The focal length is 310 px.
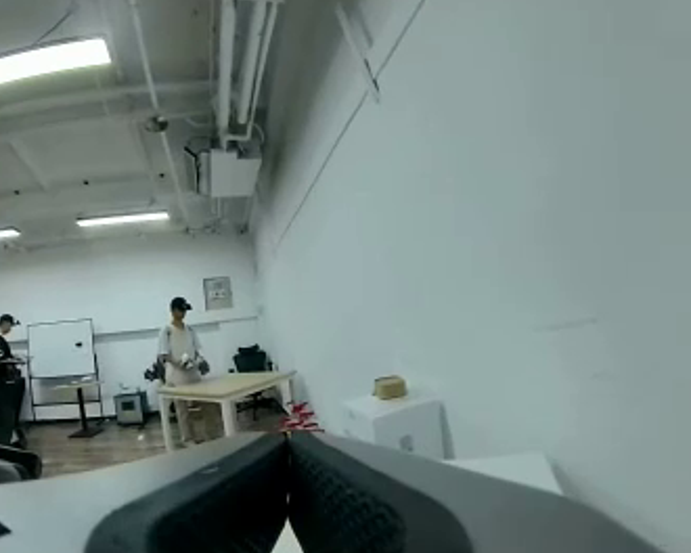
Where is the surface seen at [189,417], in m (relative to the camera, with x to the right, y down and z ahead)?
(-1.709, 1.619, 3.111)

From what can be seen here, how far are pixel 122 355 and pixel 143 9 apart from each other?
16.027 ft

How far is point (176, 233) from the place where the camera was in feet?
16.611

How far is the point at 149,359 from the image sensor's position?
456.2cm

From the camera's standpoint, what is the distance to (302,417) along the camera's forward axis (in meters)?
2.368

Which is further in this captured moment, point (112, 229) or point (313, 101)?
point (112, 229)

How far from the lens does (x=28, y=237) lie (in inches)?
145.82

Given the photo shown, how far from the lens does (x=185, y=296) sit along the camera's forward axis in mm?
4970

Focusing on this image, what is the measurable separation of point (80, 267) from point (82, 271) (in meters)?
0.088

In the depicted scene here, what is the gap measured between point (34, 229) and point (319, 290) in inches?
205.58

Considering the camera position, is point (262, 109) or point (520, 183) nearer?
point (520, 183)

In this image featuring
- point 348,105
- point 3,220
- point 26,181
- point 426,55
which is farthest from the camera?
point 3,220

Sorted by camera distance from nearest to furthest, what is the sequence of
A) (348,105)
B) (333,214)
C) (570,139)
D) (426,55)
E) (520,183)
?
(570,139)
(520,183)
(426,55)
(348,105)
(333,214)

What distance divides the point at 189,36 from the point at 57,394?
5522 millimetres

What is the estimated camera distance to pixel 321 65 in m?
1.853

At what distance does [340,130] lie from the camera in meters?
1.700

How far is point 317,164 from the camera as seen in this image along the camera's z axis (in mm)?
2120

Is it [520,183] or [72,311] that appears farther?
[72,311]

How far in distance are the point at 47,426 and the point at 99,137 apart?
4.691 meters

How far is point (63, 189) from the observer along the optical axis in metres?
3.285

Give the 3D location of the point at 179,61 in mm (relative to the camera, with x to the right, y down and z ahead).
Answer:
(-1461, -2015, 2331)

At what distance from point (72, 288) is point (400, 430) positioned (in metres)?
5.700

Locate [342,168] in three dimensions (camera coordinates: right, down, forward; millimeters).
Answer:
(-7, -612, 1757)
